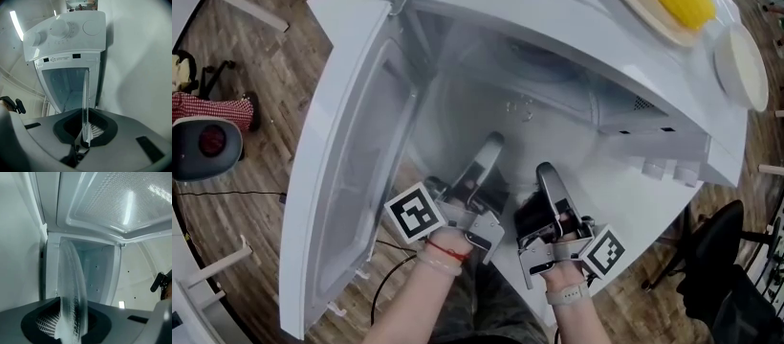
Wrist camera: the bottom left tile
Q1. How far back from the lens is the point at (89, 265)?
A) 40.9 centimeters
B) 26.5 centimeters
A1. A)

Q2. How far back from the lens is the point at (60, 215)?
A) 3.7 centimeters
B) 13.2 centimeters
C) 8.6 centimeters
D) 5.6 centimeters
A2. C)

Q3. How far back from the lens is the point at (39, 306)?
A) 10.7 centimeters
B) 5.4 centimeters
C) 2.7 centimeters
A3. B)

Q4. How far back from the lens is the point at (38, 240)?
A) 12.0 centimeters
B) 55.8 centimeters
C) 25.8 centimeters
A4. A)

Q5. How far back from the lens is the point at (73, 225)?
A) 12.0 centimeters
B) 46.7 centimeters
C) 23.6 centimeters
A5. A)

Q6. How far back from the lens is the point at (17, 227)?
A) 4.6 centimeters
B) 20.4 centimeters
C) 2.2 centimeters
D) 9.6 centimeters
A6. A)

